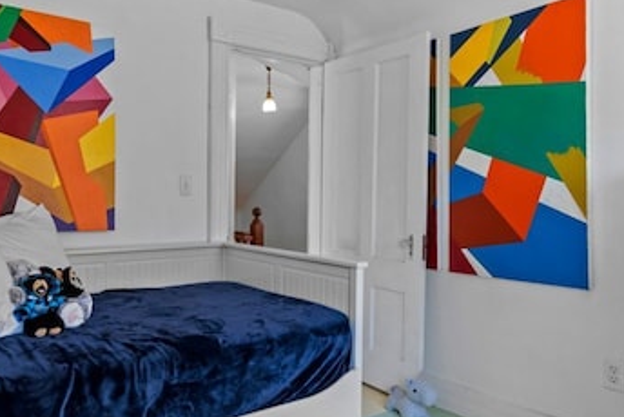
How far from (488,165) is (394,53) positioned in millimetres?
782

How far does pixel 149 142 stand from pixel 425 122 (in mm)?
1411

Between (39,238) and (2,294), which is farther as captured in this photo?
(39,238)

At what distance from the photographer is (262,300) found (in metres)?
2.30

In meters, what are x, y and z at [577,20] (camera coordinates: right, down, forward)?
(1.07, -0.78, 2.48)

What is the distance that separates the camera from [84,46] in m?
2.36

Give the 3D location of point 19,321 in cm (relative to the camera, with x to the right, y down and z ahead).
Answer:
(-96, 37, 162)

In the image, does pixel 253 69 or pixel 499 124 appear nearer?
pixel 499 124

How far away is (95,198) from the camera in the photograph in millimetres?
2419

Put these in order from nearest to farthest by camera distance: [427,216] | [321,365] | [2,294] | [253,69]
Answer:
[2,294] < [321,365] < [427,216] < [253,69]

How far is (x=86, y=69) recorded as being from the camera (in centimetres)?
237

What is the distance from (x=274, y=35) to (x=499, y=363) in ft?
6.88

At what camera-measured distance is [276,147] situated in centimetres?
564

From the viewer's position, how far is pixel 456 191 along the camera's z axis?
2911 millimetres

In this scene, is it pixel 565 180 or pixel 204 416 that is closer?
pixel 204 416

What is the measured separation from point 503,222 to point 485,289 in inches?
13.8

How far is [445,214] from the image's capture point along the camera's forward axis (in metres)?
2.95

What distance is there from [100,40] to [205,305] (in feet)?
4.45

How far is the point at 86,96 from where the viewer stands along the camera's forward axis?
2.37 m

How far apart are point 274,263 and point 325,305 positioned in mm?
379

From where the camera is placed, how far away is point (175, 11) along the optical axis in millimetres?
2728

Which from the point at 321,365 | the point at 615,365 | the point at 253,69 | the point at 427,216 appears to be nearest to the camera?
the point at 321,365

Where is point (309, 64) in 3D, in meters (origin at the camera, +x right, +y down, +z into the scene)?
(-0.04, -0.91, 3.43)
